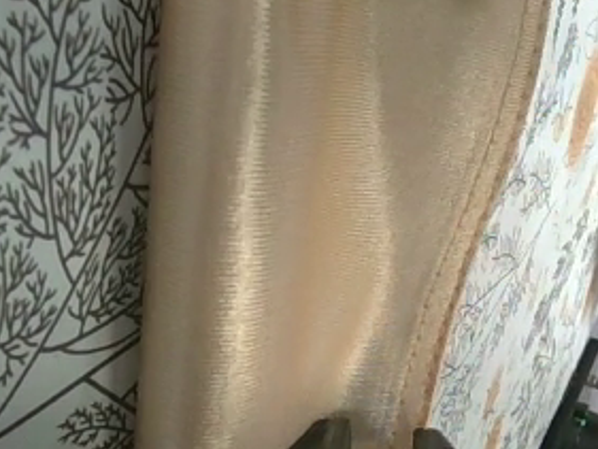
### What's the distance from my viewpoint to the surface at 130,141 (m)? Leave out the unit.
0.091

### Which one is more distant from the lens: the surface at 426,218 or the surface at 175,275?
surface at 426,218

### Given the surface at 533,369 and the surface at 301,190, return the one closer to the camera.
surface at 301,190

### Please verify whether the lens is less than 0.2 m from the napkin at 316,143.
Yep.

### Of the two, the surface at 345,56 and the surface at 430,115, which is closest to the camera?
surface at 345,56

